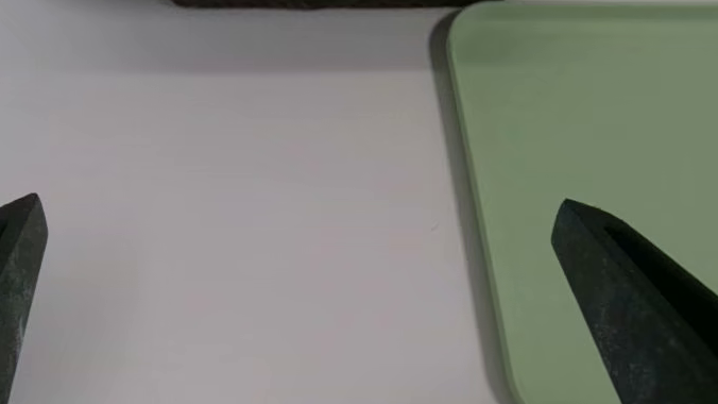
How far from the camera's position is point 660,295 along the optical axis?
10.6cm

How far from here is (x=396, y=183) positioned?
15.72 inches

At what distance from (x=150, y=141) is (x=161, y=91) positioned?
3.5cm

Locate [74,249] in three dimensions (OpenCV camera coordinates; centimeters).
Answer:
(-15.0, 2.5, 34.3)

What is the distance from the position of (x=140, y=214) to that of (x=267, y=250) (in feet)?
0.23

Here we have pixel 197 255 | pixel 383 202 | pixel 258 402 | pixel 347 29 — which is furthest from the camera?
pixel 347 29

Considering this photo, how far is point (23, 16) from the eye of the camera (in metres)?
0.40

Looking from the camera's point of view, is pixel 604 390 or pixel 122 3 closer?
pixel 604 390

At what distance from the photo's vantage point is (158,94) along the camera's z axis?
39.4 centimetres

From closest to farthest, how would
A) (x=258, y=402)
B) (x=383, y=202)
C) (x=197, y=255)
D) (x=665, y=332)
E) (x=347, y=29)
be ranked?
(x=665, y=332), (x=258, y=402), (x=197, y=255), (x=383, y=202), (x=347, y=29)

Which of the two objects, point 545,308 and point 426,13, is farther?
point 426,13

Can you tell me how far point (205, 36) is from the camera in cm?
41.8

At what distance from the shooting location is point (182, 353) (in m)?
0.33

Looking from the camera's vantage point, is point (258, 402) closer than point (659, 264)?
No

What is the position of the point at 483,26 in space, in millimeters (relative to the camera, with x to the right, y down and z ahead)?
(77, -112, 462)

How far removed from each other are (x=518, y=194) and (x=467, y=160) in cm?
3.5

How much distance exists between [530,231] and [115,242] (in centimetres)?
22.9

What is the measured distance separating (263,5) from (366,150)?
0.12 metres

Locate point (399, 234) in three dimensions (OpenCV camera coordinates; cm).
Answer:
(2.1, 1.8, 38.6)

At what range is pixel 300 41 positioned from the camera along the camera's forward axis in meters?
0.43

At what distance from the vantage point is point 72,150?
36.7 centimetres

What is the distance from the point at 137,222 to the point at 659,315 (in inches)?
11.85

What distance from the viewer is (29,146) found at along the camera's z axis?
36.3 cm
